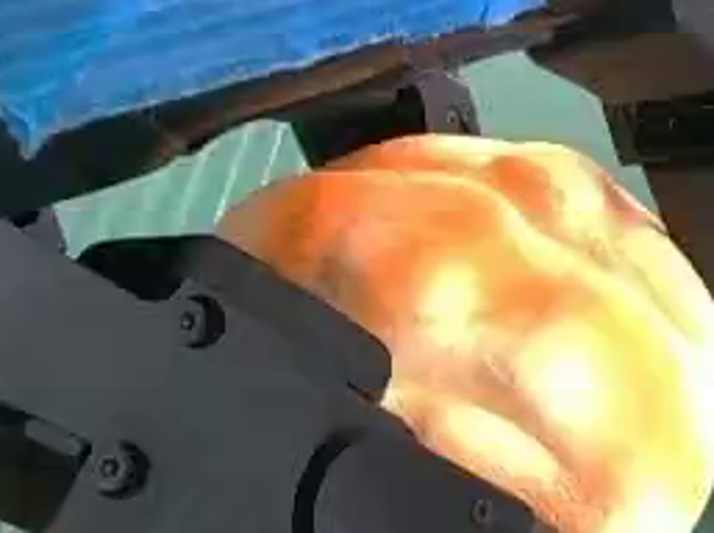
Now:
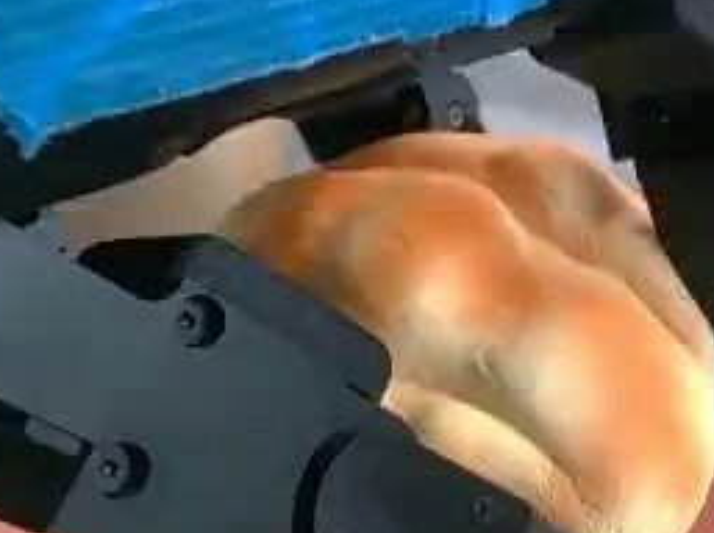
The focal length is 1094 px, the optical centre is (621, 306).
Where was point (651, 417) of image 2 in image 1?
moved
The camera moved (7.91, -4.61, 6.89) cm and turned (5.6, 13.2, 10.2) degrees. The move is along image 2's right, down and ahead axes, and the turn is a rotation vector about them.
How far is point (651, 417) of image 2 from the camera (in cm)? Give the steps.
In image 1: it moved, so can't triangulate
Depth ≈ 12.8 cm
